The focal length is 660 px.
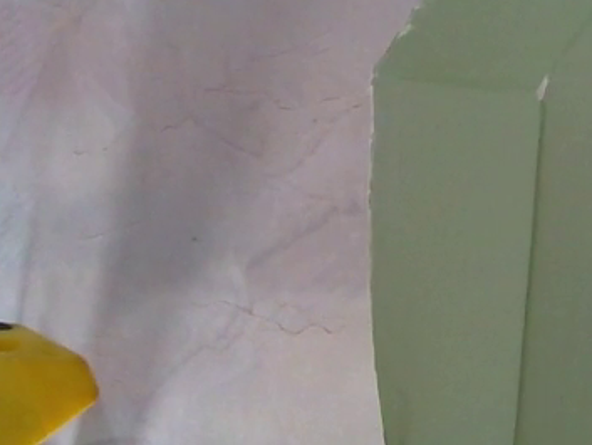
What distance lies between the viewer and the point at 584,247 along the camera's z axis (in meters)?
0.159

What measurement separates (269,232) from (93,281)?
17.7 cm

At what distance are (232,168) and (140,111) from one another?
0.095m

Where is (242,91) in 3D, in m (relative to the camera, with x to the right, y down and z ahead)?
(-0.023, -0.057, 0.298)

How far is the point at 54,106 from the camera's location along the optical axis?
0.464 meters

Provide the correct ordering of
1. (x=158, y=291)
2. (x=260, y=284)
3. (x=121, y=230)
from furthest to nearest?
(x=121, y=230) > (x=158, y=291) > (x=260, y=284)

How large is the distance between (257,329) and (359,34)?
130mm

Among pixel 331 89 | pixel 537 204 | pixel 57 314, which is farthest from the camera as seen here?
pixel 57 314

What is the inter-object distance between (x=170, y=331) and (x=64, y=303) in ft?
0.449

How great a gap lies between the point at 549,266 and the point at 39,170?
1.329 feet

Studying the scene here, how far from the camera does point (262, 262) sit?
0.286 m

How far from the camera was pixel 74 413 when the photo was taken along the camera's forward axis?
21.7 centimetres

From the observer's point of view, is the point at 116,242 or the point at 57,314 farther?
the point at 57,314

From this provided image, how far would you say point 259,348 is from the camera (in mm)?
287

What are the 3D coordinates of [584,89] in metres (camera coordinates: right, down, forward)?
(0.072, -0.033, 0.157)

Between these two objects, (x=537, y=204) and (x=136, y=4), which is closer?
(x=537, y=204)

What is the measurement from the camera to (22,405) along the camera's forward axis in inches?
8.39

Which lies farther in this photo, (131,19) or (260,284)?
(131,19)

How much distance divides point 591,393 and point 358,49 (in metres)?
0.145

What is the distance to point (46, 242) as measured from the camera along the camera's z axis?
18.67 inches

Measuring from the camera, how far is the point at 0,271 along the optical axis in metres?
0.548

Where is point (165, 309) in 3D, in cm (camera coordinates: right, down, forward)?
(-6.6, 4.5, 35.0)

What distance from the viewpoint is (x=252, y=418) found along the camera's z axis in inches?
11.42
